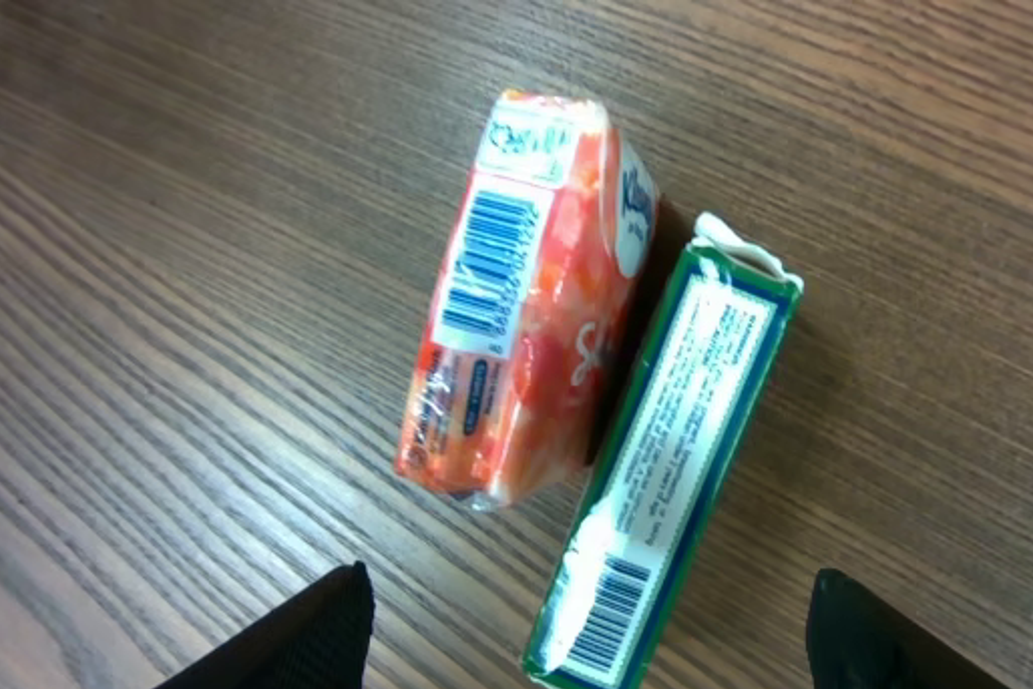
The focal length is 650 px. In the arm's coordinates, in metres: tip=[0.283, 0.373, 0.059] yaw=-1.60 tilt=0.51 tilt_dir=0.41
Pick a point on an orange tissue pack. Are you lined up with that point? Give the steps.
Orange tissue pack: at (525, 302)
Going straight down, the gripper lands at: (629, 541)
Error right in the image: about -0.015 m
Error up in the image: about 0.046 m
Image right, in the arm's axes = (cos(yaw), sin(yaw)) = (cos(-1.60), sin(-1.60)) = (-0.029, -1.000)
Image up, in the arm's axes = (-sin(yaw), cos(yaw)) = (1.000, -0.029)
Move = error right * image right + error up * image up = -0.015 * (-0.029, -1.000) + 0.046 * (1.000, -0.029) = (0.046, 0.014) m
New position = tip + move = (0.283, 0.373) + (0.046, 0.014) = (0.329, 0.387) m
Distance to move = sqrt(0.046^2 + 0.014^2) = 0.048 m
Lined up (within 0.02 m)? 0.048 >= 0.02, so no
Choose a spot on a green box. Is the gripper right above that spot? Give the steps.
Green box: at (668, 473)
Going straight down, the gripper lands at: (629, 541)
Error right in the image: about 0.008 m
Error up in the image: about 0.013 m
Image right, in the arm's axes = (cos(yaw), sin(yaw)) = (cos(-1.60), sin(-1.60)) = (-0.029, -1.000)
Image up, in the arm's axes = (-sin(yaw), cos(yaw)) = (1.000, -0.029)
Move = error right * image right + error up * image up = 0.008 * (-0.029, -1.000) + 0.013 * (1.000, -0.029) = (0.013, -0.008) m
New position = tip + move = (0.283, 0.373) + (0.013, -0.008) = (0.296, 0.365) m
Distance to move = sqrt(0.013^2 + (-0.008)^2) = 0.015 m
Lined up (within 0.02 m)? 0.015 < 0.02, so yes
